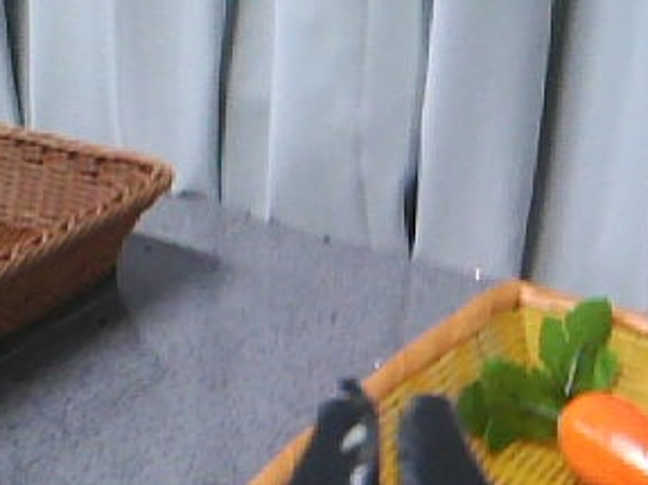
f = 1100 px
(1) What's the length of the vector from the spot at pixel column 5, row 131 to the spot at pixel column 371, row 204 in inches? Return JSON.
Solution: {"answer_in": 9.9}
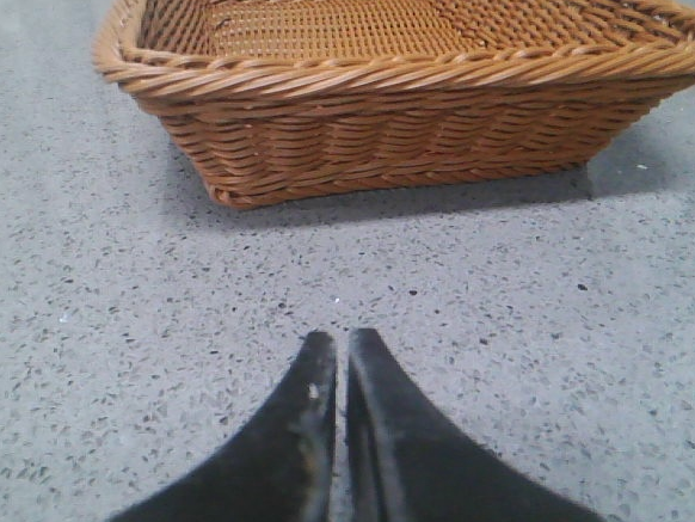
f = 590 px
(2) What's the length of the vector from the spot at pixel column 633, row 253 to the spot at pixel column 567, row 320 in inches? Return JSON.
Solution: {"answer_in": 2.0}
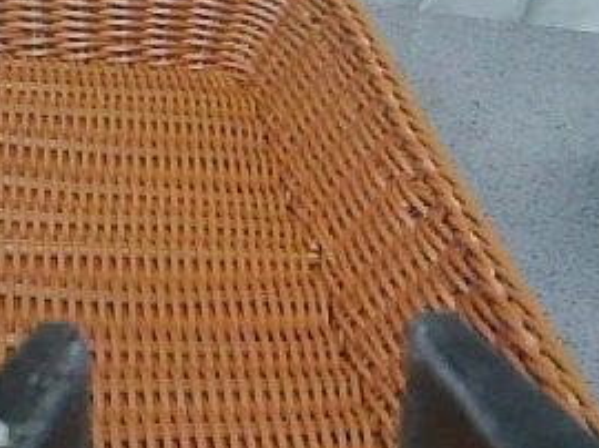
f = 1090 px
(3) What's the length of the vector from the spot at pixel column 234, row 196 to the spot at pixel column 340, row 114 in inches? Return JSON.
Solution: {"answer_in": 2.2}
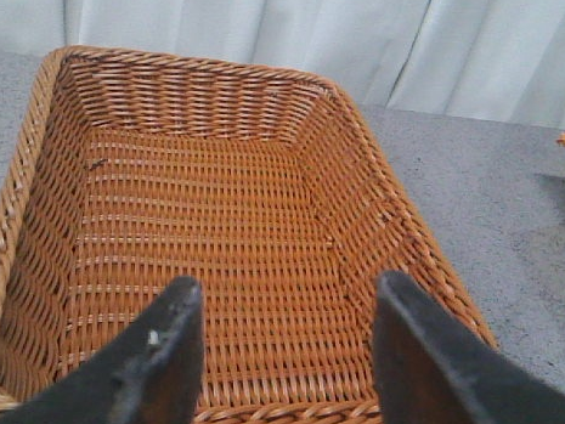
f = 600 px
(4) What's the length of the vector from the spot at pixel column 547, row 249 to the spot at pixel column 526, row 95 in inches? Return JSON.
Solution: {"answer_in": 10.2}
